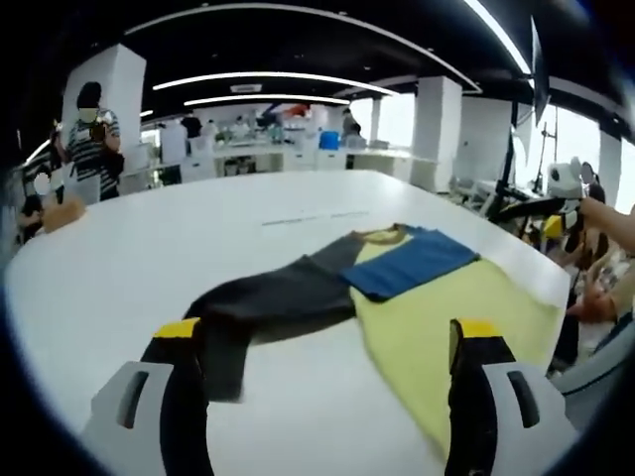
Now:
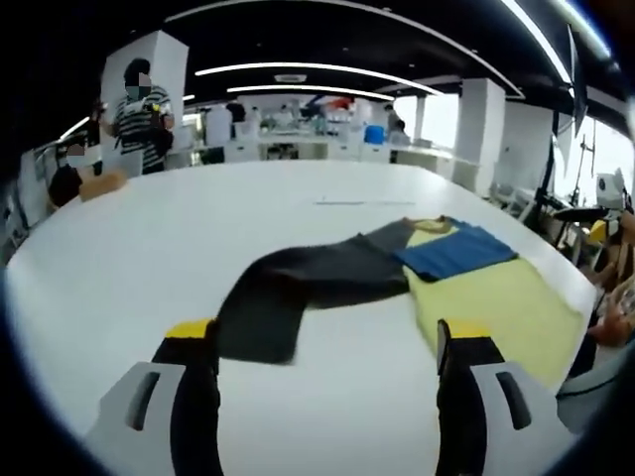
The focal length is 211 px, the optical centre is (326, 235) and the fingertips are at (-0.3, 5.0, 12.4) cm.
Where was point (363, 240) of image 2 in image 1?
[307, 262]
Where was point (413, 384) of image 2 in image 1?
[367, 411]
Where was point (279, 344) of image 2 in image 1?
[226, 383]
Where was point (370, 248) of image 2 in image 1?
[314, 270]
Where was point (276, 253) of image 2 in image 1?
[220, 287]
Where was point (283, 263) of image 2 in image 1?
[225, 298]
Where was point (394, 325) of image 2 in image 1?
[342, 353]
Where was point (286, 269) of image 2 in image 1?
[228, 305]
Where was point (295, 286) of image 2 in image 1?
[235, 325]
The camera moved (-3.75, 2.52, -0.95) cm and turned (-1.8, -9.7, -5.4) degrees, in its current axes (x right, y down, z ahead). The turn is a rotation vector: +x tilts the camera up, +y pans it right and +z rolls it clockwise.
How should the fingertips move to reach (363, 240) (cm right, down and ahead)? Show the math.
Match in image 1: (307, 262)
Lens distortion: small
With the camera's turn undone = (307, 262) rotated by (1.8, 9.7, 5.4) degrees = (341, 255)
Disparity in x = 341 - 363 = -22 px
Pixels from centre = 341 - 326 = 15 px
Depth = (focal length · move right - pixels from centre · move ahead) / disparity = (211 · (-3.75) - 15 · (-0.95)) / (-22) = (-791.25 - (-14.25)) / (-22) = -777 / (-22) = 35.3 cm
Right of the camera = (x - centre x) · depth / focal length = (363 - 326) · 35.3 / 211 = 6.2 cm
Down from the camera = (y - centre y) · depth / focal length = (240 - 235) · 35.3 / 211 = 0.8 cm
Offset = (right, down, depth) - fingertips = (6.2, 0.8, 35.3) - (-0.3, 5.0, 12.4) = (6.5, -4.2, 22.9) cm
Between the fingers? no
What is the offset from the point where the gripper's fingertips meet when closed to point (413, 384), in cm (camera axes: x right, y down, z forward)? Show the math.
Match in image 1: (367, 411)
Lens distortion: too large to triangulate
Depth ≈ 14.6 cm
Right of the camera ≈ 8.0 cm
Down from the camera ≈ 13.7 cm
Offset = (right, down, depth) - fingertips = (8.0, 13.7, 14.6) - (-0.3, 5.0, 12.4) = (8.3, 8.7, 2.2) cm
Between the fingers? no
